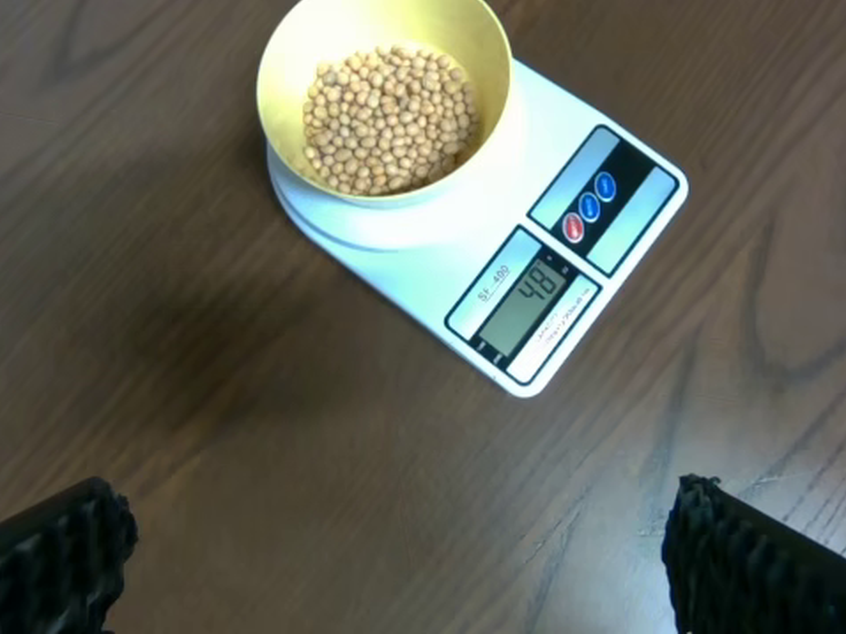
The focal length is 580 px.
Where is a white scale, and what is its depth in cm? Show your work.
Position in the image: (507, 259)
Endpoints: (386, 295), (547, 80)
Span in pixels = √((547 - 386)² + (295 - 80)²) = 269 px
Actual span ≈ 15.1 cm
Distance = focal length · actual span / span in pixels = 580 · 15.1 / 269 = 32.6 cm
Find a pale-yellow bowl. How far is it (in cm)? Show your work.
Position in the image: (337, 25)
Endpoints: (259, 101), (507, 101)
Span in pixels = 507 - 259 = 248 px
Actual span ≈ 11.7 cm
Distance = focal length · actual span / span in pixels = 580 · 11.7 / 248 = 27.4 cm
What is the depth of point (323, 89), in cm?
30.1
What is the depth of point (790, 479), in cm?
28.4
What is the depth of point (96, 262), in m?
0.352
